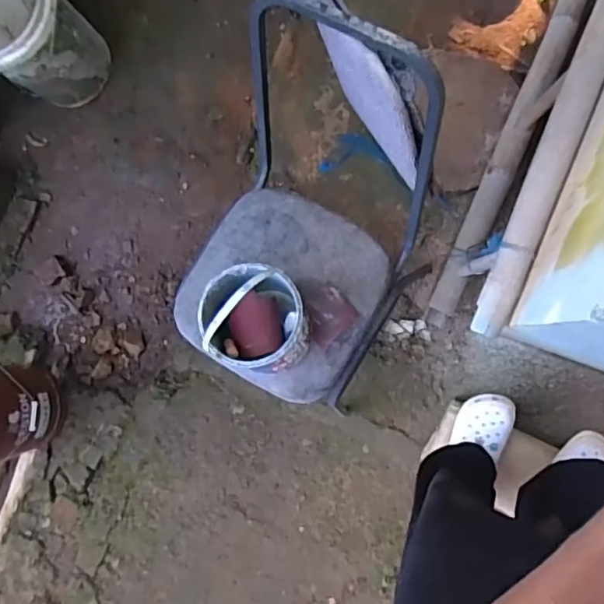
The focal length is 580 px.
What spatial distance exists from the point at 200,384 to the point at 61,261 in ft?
1.976

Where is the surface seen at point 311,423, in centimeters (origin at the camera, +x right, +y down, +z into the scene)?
(2.7, 33.7, 160.5)

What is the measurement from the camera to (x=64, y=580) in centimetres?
171.9

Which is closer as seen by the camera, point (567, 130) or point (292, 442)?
point (567, 130)

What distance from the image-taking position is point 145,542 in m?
1.674

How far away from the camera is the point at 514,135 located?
1.429m

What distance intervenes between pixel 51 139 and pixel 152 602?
1.421 metres

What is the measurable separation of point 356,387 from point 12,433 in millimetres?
912

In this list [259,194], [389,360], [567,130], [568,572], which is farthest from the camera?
[389,360]

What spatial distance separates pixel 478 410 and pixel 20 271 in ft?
4.660

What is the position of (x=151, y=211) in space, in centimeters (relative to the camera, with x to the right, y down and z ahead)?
(-46.1, -27.8, 176.4)

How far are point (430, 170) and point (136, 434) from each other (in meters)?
1.175

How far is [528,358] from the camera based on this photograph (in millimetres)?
1476

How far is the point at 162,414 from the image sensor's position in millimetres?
1692

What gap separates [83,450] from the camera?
1733mm

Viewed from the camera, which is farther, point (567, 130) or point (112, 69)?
point (112, 69)

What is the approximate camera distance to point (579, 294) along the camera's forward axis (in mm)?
661

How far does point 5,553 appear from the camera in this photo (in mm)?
1743

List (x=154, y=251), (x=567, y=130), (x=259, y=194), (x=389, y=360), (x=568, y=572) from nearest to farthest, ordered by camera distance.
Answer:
1. (x=568, y=572)
2. (x=567, y=130)
3. (x=259, y=194)
4. (x=389, y=360)
5. (x=154, y=251)

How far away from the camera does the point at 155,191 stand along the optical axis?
69.60 inches

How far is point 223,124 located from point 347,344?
883 mm

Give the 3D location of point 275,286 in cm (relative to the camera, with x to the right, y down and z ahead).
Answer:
(-4.6, -2.7, 101.6)
